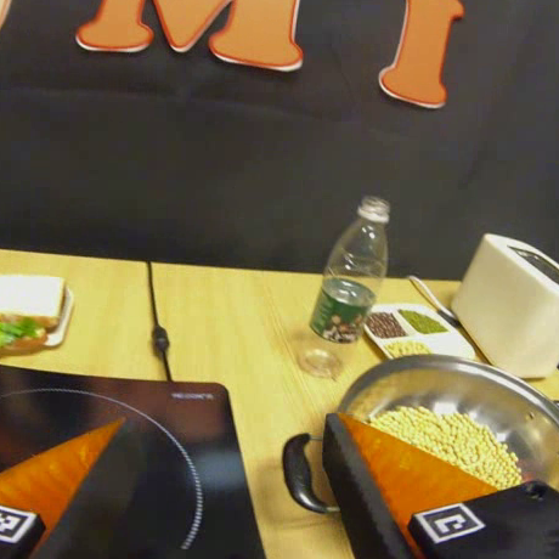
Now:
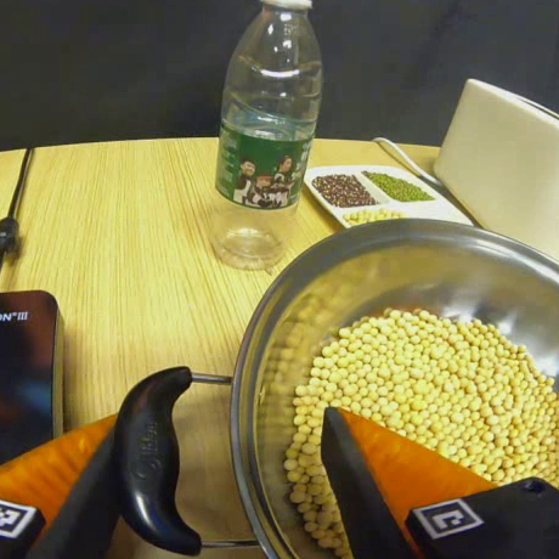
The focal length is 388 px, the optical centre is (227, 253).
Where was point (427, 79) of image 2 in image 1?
[453, 220]
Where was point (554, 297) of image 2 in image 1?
[506, 396]
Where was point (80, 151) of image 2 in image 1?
[189, 273]
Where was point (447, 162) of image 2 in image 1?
[461, 300]
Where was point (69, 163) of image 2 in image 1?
[183, 282]
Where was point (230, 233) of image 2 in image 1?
[308, 353]
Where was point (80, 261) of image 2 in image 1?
[211, 362]
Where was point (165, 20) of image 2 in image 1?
[268, 177]
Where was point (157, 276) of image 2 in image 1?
[266, 378]
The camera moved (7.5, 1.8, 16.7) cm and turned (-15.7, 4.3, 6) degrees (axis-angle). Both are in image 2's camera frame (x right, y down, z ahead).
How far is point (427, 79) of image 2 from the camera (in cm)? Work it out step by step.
In image 1: (453, 220)
Lens distortion: too large to triangulate
Estimated depth ≈ 49.0 cm
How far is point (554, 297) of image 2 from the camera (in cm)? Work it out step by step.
In image 1: (506, 396)
Lens distortion: too large to triangulate
Estimated depth ≈ 20.1 cm
